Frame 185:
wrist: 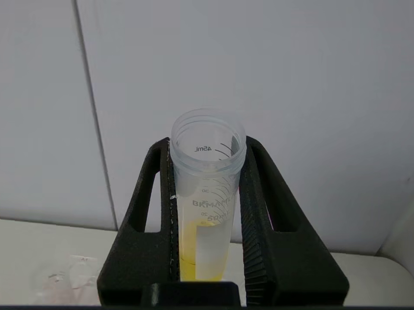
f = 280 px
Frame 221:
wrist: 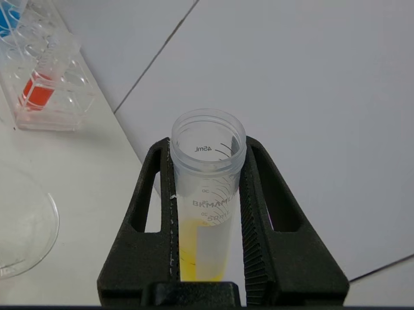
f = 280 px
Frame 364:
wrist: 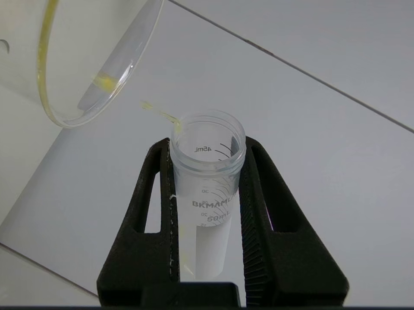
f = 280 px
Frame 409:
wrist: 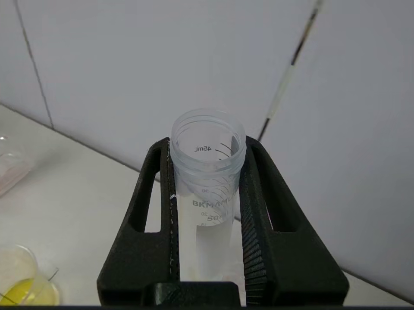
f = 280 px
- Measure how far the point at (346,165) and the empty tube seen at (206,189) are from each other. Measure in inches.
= 10.3
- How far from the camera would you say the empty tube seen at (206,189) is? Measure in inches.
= 5.9
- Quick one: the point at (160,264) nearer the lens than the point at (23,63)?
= Yes
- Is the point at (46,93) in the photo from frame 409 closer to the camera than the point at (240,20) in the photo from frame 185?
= No
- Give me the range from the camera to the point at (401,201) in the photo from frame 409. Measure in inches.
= 14.0
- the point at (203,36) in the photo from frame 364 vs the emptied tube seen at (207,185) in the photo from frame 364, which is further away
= point at (203,36) in the photo from frame 364
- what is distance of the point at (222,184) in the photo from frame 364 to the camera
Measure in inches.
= 6.0
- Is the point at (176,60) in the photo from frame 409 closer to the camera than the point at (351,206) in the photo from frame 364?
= Yes
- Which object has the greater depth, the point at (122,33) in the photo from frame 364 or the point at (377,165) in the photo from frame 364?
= point at (377,165) in the photo from frame 364
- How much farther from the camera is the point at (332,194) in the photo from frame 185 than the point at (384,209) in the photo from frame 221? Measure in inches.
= 3.4
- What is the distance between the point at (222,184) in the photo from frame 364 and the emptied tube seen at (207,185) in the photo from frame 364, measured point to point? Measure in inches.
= 0.3
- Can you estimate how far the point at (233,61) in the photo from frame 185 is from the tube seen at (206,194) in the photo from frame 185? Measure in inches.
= 6.9
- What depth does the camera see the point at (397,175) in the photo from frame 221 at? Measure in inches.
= 11.3
